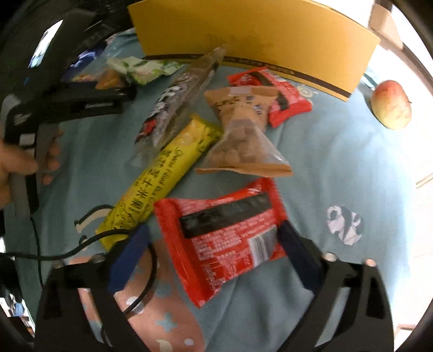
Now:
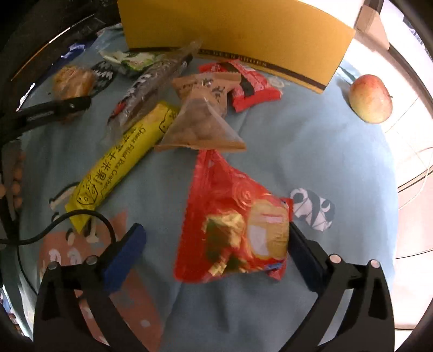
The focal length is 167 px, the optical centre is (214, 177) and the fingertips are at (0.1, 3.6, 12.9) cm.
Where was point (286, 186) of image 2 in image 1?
[324, 205]
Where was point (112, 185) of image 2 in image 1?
[149, 212]
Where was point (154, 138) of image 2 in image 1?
[193, 160]
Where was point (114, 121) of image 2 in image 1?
[145, 141]
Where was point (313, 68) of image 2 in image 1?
[340, 76]
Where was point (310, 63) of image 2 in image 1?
[337, 71]
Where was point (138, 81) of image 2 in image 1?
[166, 94]
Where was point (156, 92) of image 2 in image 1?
[187, 106]
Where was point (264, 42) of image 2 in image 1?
[291, 49]
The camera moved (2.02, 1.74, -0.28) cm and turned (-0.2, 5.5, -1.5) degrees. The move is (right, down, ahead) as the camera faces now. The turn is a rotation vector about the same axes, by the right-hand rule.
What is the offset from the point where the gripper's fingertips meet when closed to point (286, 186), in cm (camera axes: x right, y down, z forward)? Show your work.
Match in image 1: (324, 205)
Lens distortion: too large to triangulate
Depth by eye ≈ 12.5 cm
Right of the camera ≈ 5.8 cm
Down from the camera ≈ 0.8 cm
From the fingertips = (right, down, depth) - fingertips = (5.8, 0.8, 12.5) - (0.1, 3.6, 12.9) = (5.7, -2.8, -0.4) cm
Between the fingers? no
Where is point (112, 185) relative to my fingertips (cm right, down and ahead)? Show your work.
Match in image 1: (149, 212)
Lens distortion: significant, but it mostly cancels in the depth
With the camera's turn undone = (149, 212) rotated by (0.2, -5.5, 1.5) degrees = (129, 211)
Disparity in y = 211 - 185 = 26 px
Pixels from centre = 211 - 177 = 34 px
Depth = (focal length * move down - pixels from centre * move ahead) / disparity = (167 * 1.74 - 34 * (-0.28)) / 26 = (290.58 - (-9.52)) / 26 = 300.1 / 26 = 11.5 cm
Right of the camera ≈ -8.1 cm
Down from the camera ≈ 0.7 cm
From the fingertips = (right, down, depth) - fingertips = (-8.1, 0.7, 11.5) - (0.1, 3.6, 12.9) = (-8.2, -2.9, -1.4) cm
Between the fingers? no
